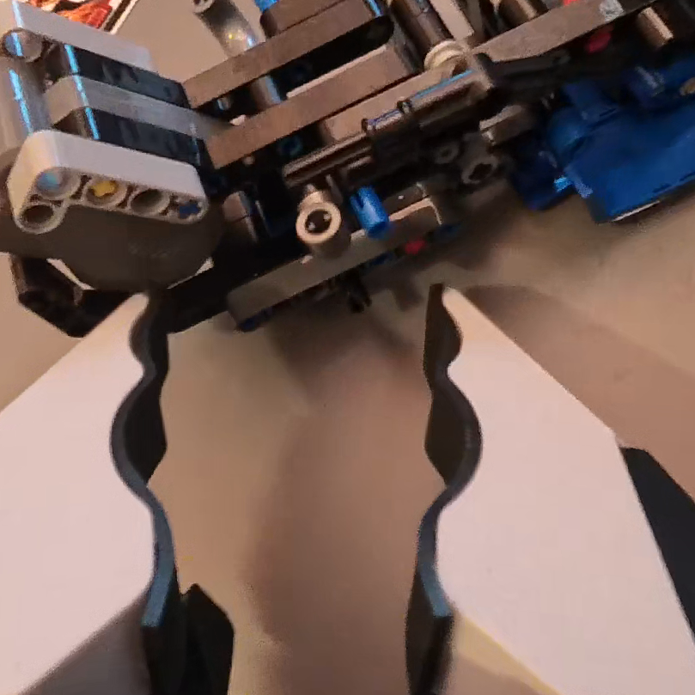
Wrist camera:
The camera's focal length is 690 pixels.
Does the spot at pixel [469, 209] sit beyond the 79 millimetres mark from the camera?
[A] Yes
[B] No
A

distance from the spot at pixel [362, 463] to the spot at pixel [31, 185]?
[A] 65 millimetres
[B] 92 millimetres
B

How much distance separates the camera from the spot at pixel [88, 13]?
[A] 234 millimetres
[B] 111 millimetres
[C] 25 millimetres
[D] 53 millimetres
A

how far between the spot at pixel [469, 209] and the spot at pixel [614, 590]
[A] 114 millimetres
[B] 226 millimetres
[C] 57 millimetres
A

